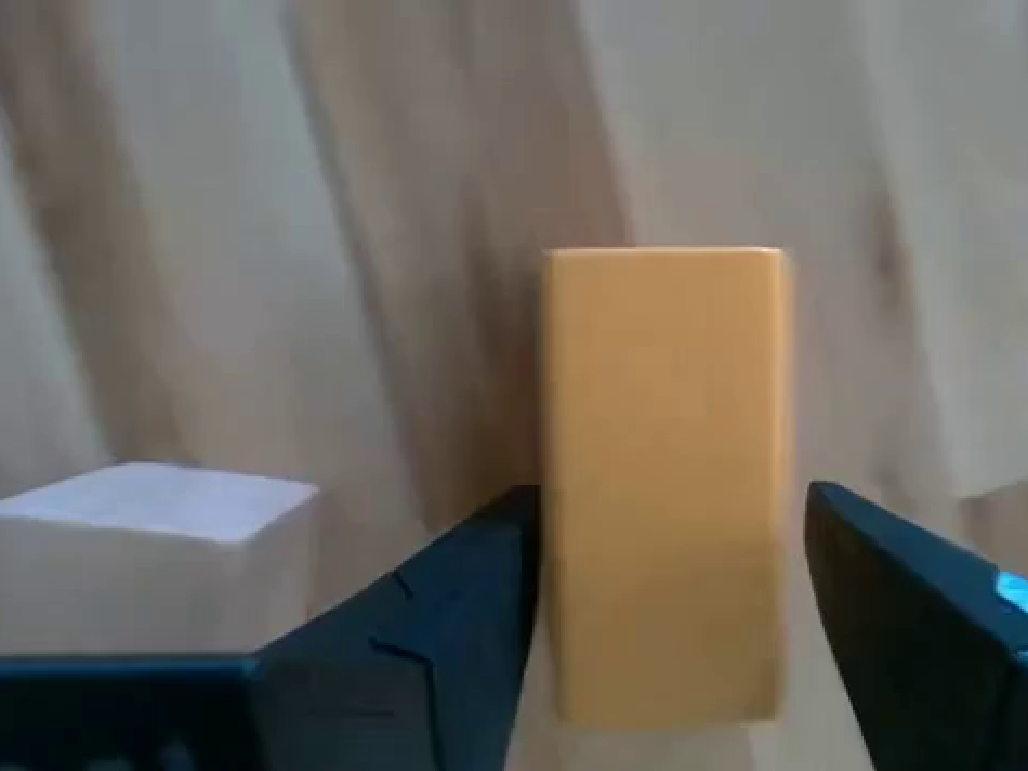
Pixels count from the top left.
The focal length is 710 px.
width of the oblong orange block in scene ... 1.2 inches
camera depth of the oblong orange block ... 3.3 inches
